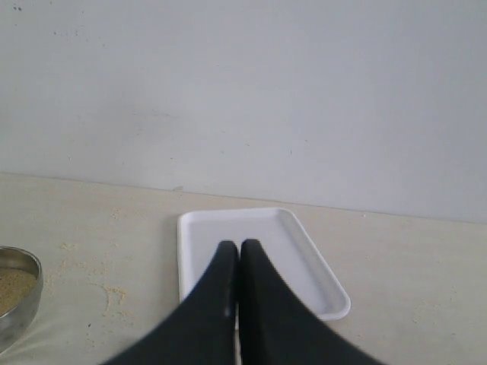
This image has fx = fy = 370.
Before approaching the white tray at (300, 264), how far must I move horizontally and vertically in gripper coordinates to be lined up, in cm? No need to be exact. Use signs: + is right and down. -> +9, +24
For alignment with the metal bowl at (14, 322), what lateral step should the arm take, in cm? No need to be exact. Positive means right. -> -20
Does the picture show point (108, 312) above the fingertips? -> no
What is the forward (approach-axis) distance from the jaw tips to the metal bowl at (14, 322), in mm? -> 168
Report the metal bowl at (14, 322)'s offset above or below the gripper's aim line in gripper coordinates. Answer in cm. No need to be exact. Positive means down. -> +18
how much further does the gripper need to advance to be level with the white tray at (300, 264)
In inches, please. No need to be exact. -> 14
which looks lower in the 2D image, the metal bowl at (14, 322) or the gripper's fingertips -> the metal bowl at (14, 322)
